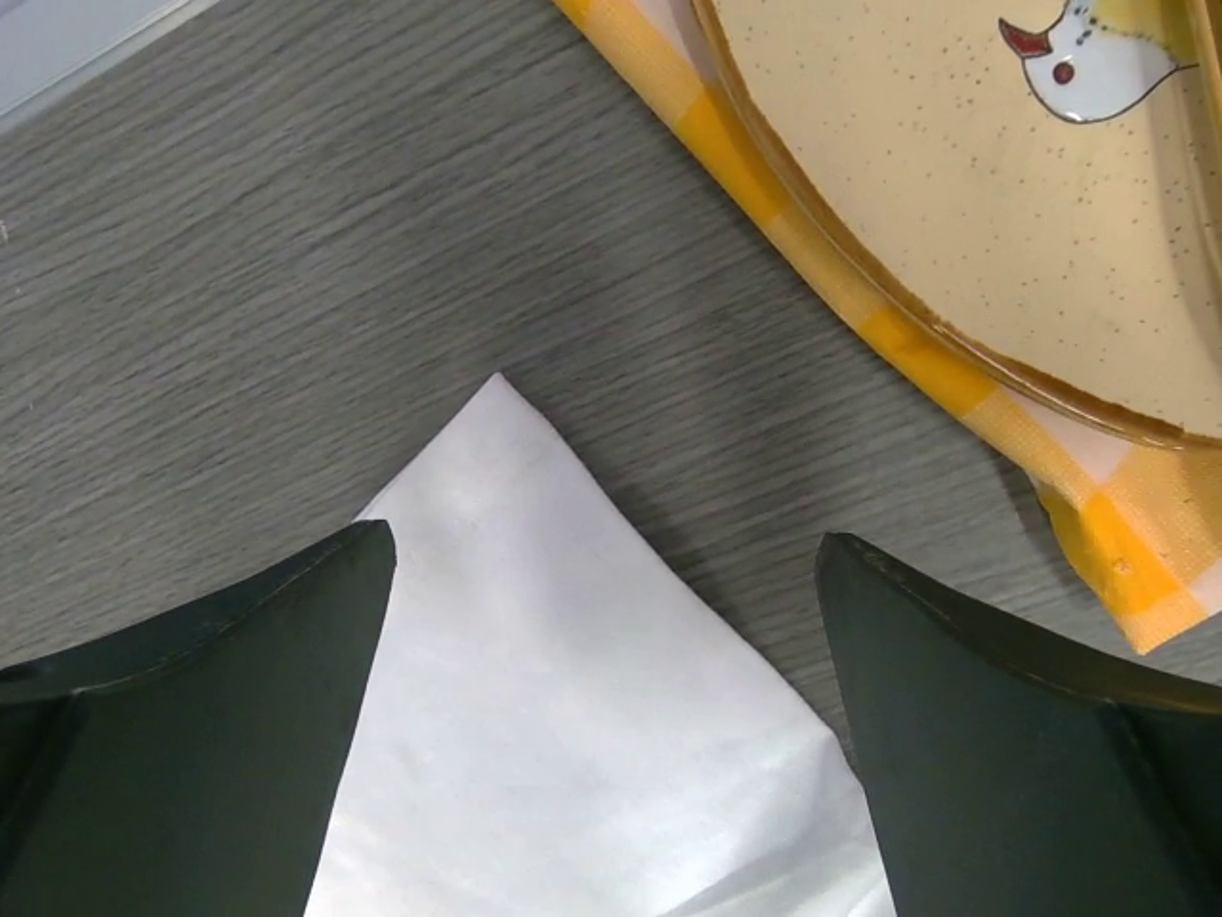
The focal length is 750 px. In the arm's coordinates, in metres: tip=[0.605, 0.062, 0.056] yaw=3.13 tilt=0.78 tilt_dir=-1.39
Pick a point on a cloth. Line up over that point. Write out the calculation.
Cloth: pixel (575, 746)
Going straight down, the gripper lands at: (624, 521)
Error right in the image ≈ -0.013 m
Error up in the image ≈ -0.059 m
Image right, in the arm's axes = (cos(yaw), sin(yaw)) = (cos(3.13), sin(3.13)) = (-1.000, 0.012)
Image up, in the arm's axes = (-sin(yaw), cos(yaw)) = (-0.012, -1.000)
Move = error right × image right + error up × image up = -0.013 × (-1.000, 0.012) + (-0.059) × (-0.012, -1.000) = (0.014, 0.059) m
Goal = tip + move = (0.605, 0.062) + (0.014, 0.059) = (0.619, 0.121) m
Distance to move = √(0.014² + 0.059²) = 0.061 m
Lined up to begin with (within 0.02 m)? 0.061 ≥ 0.02, so no
